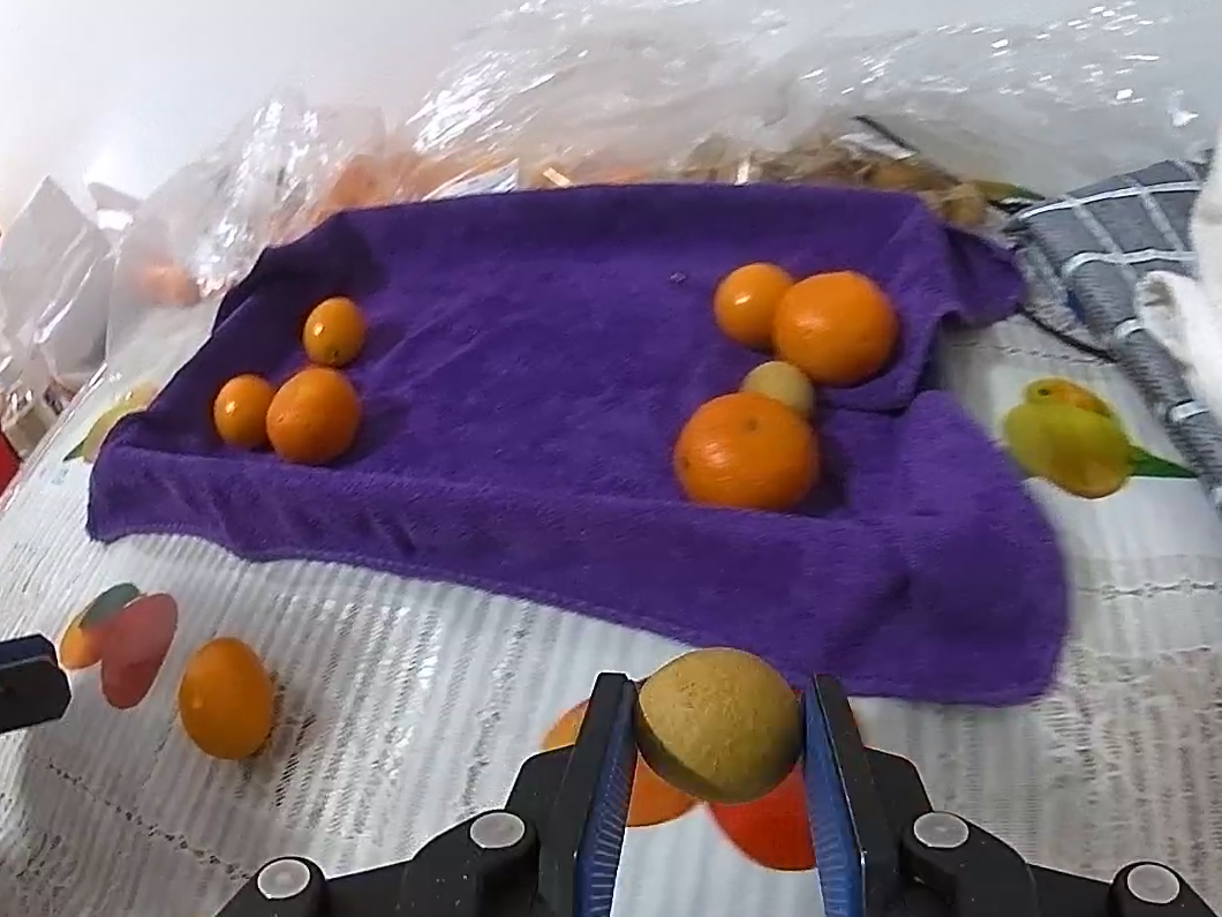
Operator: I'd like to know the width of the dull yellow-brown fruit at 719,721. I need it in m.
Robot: approx. 0.025 meters
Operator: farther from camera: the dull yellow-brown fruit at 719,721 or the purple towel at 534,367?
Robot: the purple towel
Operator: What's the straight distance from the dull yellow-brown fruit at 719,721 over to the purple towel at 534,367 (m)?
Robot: approx. 0.211 meters
